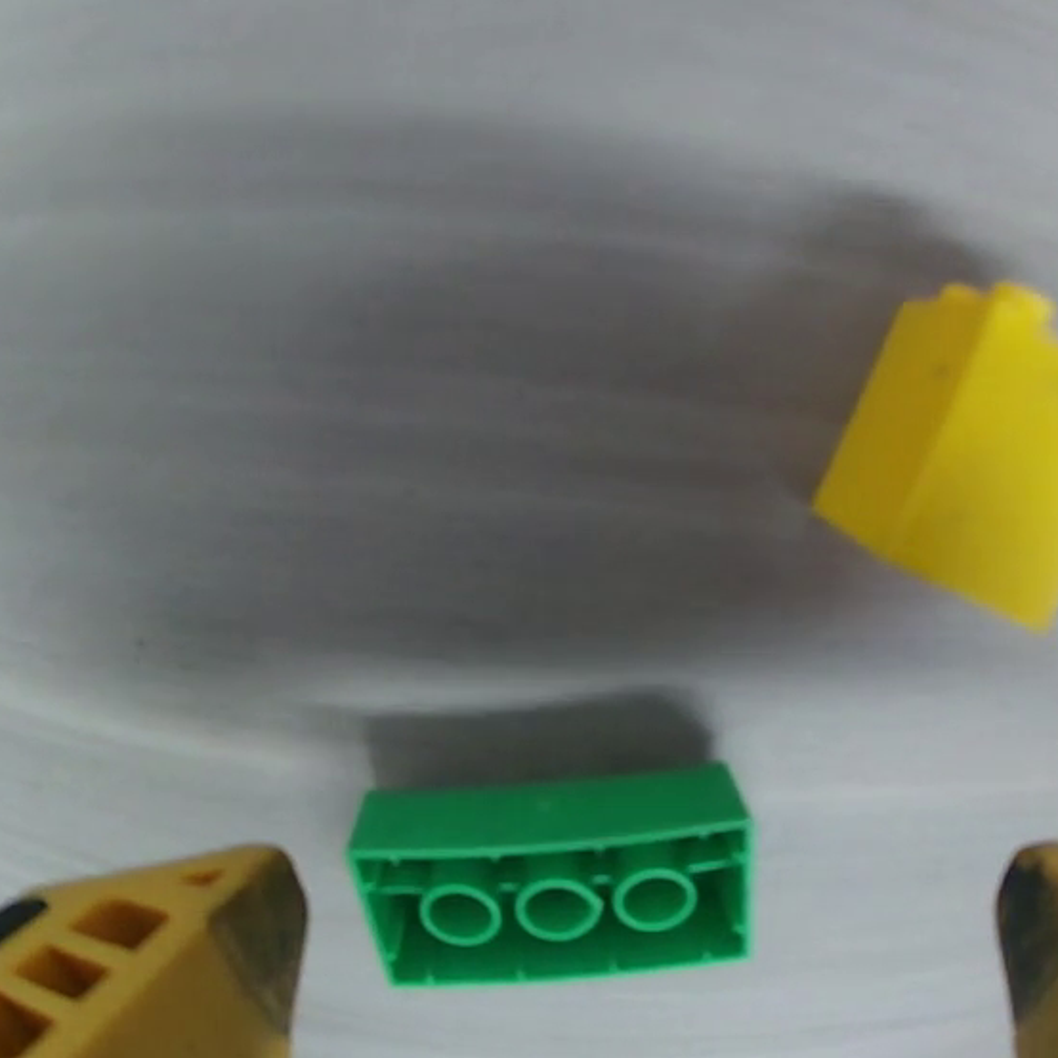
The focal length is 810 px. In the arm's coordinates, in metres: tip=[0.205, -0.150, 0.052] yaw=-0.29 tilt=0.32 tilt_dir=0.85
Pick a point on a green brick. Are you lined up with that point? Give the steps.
Green brick: pixel (615, 875)
Where the gripper would land: (621, 807)
Error right in the picture ≈ -0.001 m
Error up in the picture ≈ -0.013 m
Picture right, in the arm's axes = (cos(yaw), sin(yaw)) = (cos(-0.29), sin(-0.29)) = (0.958, -0.286)
Picture up, in the arm's axes = (-sin(yaw), cos(yaw)) = (0.286, 0.958)
Move = error right · picture right + error up · picture up = -0.001 · (0.958, -0.286) + (-0.013) · (0.286, 0.958) = (-0.005, -0.012) m
New position = tip + move = (0.205, -0.150) + (-0.005, -0.012) = (0.200, -0.162) m
Length of the move = √((-0.005)² + (-0.012)²) = 0.013 m
Lined up (within 0.02 m)? 0.013 < 0.02, so yes
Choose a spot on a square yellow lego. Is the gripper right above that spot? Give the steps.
Square yellow lego: pixel (988, 444)
Where the gripper would land: (621, 807)
Error right in the picture ≈ 0.047 m
Error up in the picture ≈ 0.056 m
Picture right, in the arm's axes = (cos(yaw), sin(yaw)) = (cos(-0.29), sin(-0.29)) = (0.958, -0.286)
Picture up, in the arm's axes = (-sin(yaw), cos(yaw)) = (0.286, 0.958)
Move = error right · picture right + error up · picture up = 0.047 · (0.958, -0.286) + 0.056 · (0.286, 0.958) = (0.061, 0.040) m
New position = tip + move = (0.205, -0.150) + (0.061, 0.040) = (0.266, -0.110) m
Length of the move = √(0.061² + 0.040²) = 0.073 m
Lined up (within 0.02 m)? 0.073 ≥ 0.02, so no
